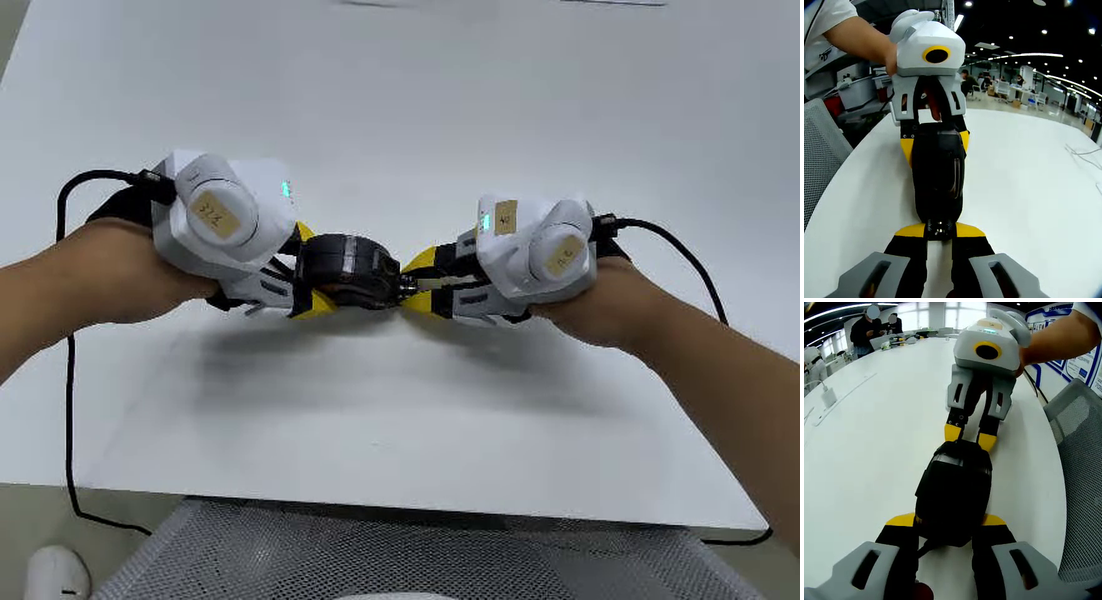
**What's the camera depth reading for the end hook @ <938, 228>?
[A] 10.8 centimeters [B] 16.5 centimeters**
[A]

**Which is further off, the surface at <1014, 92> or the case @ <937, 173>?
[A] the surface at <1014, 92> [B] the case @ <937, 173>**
[A]

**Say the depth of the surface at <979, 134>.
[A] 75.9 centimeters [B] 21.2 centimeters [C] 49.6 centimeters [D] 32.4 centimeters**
[D]

